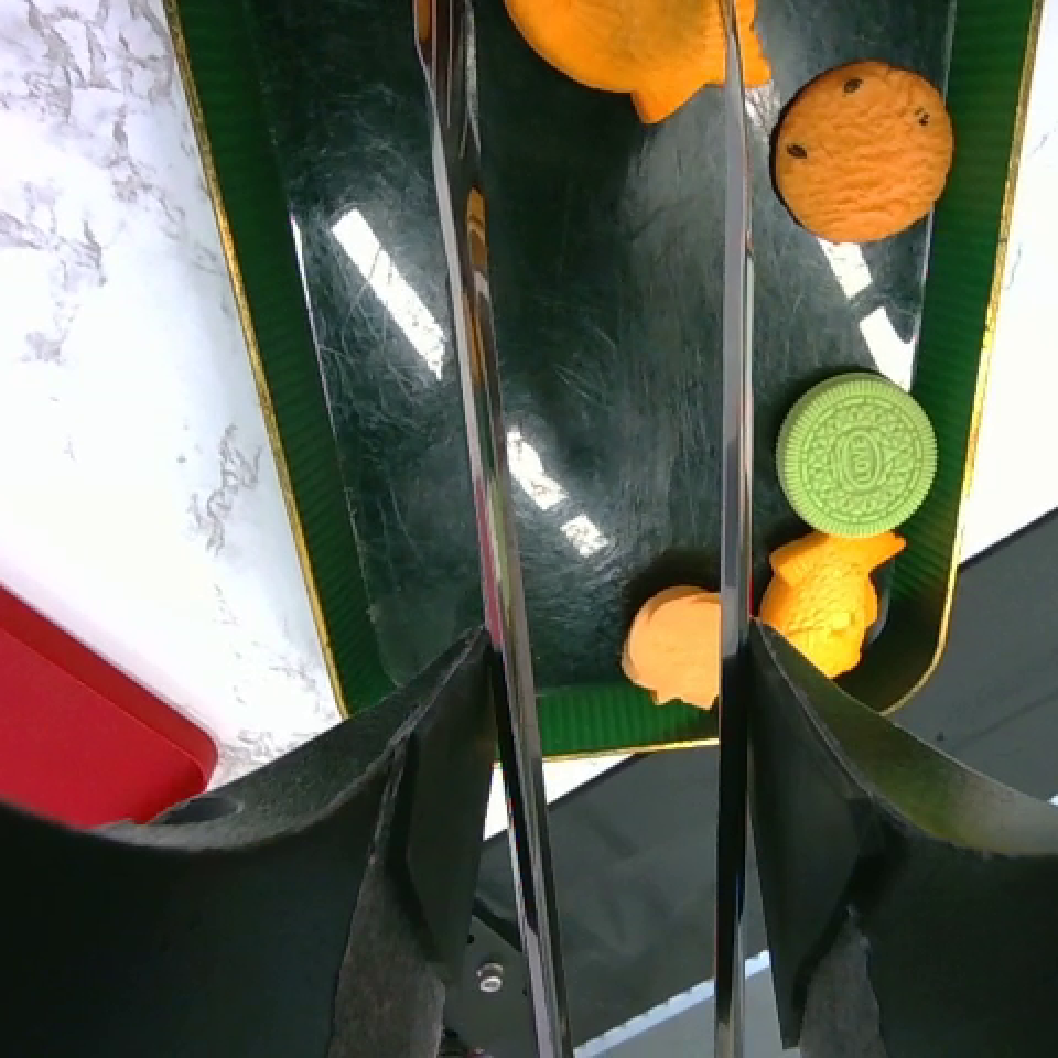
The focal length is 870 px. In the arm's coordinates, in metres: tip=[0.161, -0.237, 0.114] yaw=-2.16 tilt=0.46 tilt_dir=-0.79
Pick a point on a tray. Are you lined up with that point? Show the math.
Tray: pixel (300, 87)
Where the gripper would land: (582, 445)
Gap right in the image ≈ -0.063 m
Gap up in the image ≈ 0.090 m
Image right, in the arm's axes = (cos(yaw), sin(yaw)) = (cos(-2.16), sin(-2.16)) = (-0.556, -0.831)
Image up, in the arm's axes = (-sin(yaw), cos(yaw)) = (0.831, -0.556)
Move = gap right * image right + gap up * image up = -0.063 * (-0.556, -0.831) + 0.090 * (0.831, -0.556) = (0.110, 0.002) m
Target = tip + move = (0.161, -0.237) + (0.110, 0.002) = (0.271, -0.235) m
Length of the move = sqrt(0.110^2 + 0.002^2) = 0.110 m
Lined up (within 0.02 m)? 0.110 >= 0.02, so no
